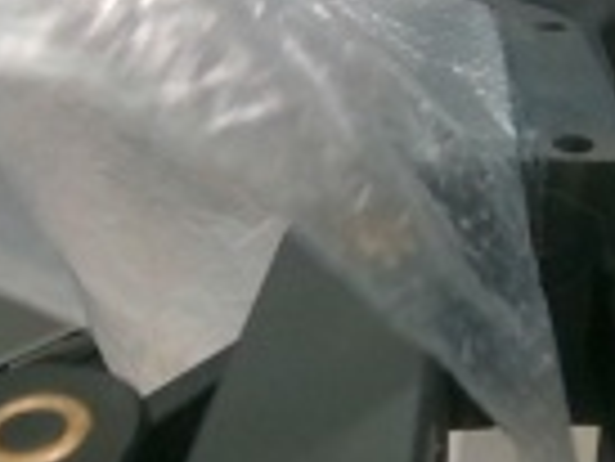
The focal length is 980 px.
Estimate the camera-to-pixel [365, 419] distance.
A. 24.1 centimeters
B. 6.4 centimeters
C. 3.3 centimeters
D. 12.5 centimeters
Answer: B
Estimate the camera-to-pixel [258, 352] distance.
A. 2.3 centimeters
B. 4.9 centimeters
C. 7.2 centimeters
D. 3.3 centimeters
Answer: C
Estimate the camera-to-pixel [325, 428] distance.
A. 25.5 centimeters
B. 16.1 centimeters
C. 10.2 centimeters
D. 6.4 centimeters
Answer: D
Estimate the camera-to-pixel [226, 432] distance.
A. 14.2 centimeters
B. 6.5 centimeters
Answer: B
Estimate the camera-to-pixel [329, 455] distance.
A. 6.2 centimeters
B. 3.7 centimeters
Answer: A
